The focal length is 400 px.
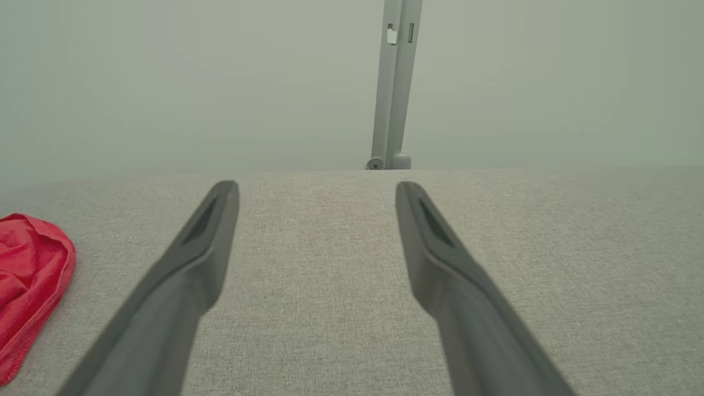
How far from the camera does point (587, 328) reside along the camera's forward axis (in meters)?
0.294

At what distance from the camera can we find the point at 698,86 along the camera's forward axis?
2.829ft

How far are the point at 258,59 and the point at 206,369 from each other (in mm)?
563

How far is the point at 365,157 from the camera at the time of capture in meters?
0.811

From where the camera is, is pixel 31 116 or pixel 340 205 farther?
pixel 31 116

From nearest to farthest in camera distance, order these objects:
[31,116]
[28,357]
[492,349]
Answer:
[492,349] < [28,357] < [31,116]

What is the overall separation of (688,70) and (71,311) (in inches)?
43.54

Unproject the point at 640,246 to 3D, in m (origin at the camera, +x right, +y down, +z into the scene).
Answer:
(0.257, 0.043, 0.381)

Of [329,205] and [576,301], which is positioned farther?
[329,205]

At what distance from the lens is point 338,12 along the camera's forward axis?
65.6 centimetres

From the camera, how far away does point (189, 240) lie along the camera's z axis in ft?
0.269

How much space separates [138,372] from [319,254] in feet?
0.911

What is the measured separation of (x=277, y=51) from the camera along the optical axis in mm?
671

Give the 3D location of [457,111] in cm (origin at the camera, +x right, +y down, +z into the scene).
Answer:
(21.1, -17.5, 80.9)

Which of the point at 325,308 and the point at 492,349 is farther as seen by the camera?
the point at 325,308

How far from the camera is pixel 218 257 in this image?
8.2 centimetres

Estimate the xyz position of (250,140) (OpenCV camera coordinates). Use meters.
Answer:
(-0.197, -0.113, 0.748)

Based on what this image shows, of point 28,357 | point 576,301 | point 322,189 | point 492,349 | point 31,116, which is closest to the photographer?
point 492,349

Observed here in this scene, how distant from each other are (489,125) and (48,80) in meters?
0.847

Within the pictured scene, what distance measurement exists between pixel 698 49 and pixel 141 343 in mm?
1094

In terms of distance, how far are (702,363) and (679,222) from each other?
19.9 cm

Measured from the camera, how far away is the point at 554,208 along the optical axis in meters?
0.432

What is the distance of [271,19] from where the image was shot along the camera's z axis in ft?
2.107
